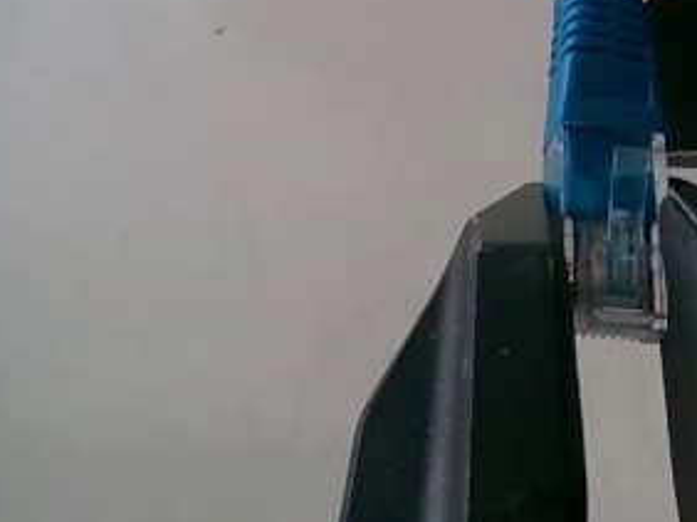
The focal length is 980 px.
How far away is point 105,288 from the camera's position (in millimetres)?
205

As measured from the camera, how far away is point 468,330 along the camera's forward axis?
0.240 ft

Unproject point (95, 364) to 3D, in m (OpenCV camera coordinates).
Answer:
(-0.046, 0.019, 0.196)

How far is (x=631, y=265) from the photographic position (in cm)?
8.8

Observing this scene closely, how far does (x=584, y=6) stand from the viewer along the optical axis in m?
0.111

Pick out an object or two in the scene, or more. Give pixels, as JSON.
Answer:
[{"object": "blue cable", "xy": [601, 77]}]

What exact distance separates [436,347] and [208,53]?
0.179m

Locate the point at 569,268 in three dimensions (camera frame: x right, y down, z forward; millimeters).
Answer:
(19, 1, 84)

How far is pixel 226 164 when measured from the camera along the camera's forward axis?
0.219 metres

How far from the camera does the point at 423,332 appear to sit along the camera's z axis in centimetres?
7.7

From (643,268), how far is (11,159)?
17.3 cm

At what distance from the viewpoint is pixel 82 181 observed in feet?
0.726

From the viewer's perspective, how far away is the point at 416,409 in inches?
2.73

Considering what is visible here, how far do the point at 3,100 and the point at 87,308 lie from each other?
0.212 ft
